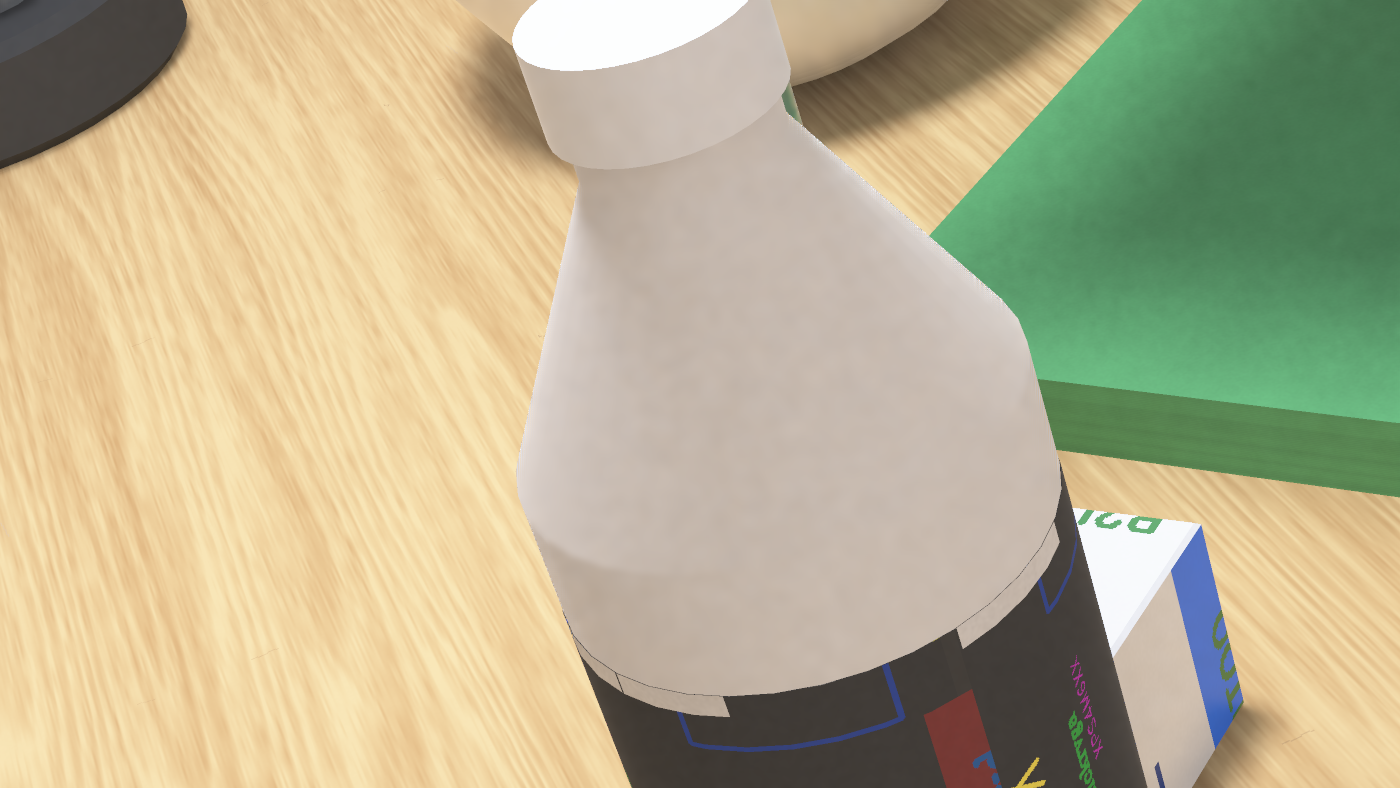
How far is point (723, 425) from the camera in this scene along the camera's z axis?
339mm

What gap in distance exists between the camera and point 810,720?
35.2cm

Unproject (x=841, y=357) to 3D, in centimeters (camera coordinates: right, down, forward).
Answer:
(1.6, -0.4, 34.0)

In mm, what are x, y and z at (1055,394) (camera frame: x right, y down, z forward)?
(69, 0, 566)

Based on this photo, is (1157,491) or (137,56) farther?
(137,56)

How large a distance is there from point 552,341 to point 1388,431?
0.722 feet

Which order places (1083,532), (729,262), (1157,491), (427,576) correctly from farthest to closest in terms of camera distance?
(427,576) > (1157,491) > (1083,532) > (729,262)

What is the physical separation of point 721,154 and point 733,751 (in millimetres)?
75

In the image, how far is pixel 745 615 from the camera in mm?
344

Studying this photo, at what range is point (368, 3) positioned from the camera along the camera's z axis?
86.2 centimetres

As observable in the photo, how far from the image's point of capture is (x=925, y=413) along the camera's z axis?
343 millimetres

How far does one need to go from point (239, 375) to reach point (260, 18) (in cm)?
21.2

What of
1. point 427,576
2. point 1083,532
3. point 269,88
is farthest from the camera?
point 269,88

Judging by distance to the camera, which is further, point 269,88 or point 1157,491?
point 269,88

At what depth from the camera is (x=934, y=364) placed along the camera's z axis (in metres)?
0.346

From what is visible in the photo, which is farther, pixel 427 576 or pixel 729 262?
pixel 427 576

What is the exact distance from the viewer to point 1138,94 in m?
0.648

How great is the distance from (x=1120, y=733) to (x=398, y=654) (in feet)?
0.746

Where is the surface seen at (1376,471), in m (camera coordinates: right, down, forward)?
(0.123, 0.014, 0.531)

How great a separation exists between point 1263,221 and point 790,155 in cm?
26.8

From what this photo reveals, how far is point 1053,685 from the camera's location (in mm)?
365

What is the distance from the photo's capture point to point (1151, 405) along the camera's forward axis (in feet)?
1.815
